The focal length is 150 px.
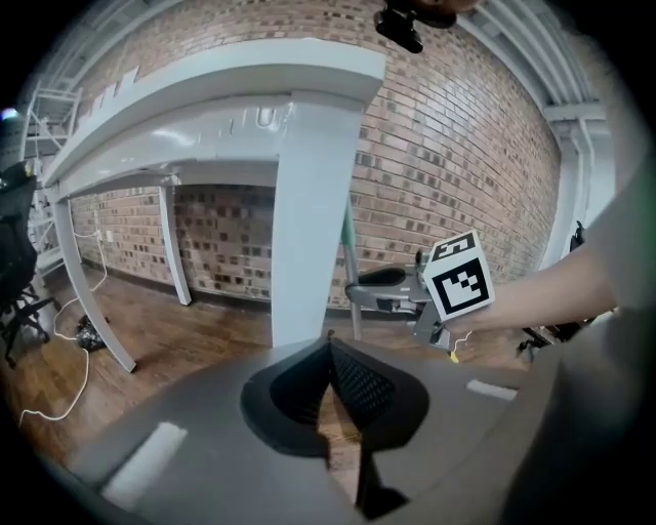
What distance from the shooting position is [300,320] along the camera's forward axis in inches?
5.82

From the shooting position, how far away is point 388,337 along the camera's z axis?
826 mm

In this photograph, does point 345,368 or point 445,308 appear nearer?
point 345,368

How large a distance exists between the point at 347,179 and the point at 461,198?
3.297 feet

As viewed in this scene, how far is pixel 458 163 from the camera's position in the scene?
23.89 inches

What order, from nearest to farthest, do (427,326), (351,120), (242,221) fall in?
(351,120) < (427,326) < (242,221)

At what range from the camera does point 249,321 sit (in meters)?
0.770

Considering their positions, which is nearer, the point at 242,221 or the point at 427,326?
the point at 427,326

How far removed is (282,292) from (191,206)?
83.9cm

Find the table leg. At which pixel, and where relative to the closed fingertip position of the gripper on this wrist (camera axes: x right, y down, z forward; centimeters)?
(313, 226), offset (-1.8, -8.0, 0.0)

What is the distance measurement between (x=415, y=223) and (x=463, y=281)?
71.5 cm

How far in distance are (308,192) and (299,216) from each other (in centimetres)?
1.8

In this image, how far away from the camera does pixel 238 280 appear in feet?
2.521

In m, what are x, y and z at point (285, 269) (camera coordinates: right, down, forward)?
(-0.034, 0.005, 0.123)

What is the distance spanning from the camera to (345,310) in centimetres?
88.5

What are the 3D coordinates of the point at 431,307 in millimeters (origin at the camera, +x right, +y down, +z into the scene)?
(121, 53, 158)

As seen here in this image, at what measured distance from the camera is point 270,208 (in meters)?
0.642

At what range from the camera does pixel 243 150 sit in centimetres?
8.7

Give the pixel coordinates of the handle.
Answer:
[351, 255]
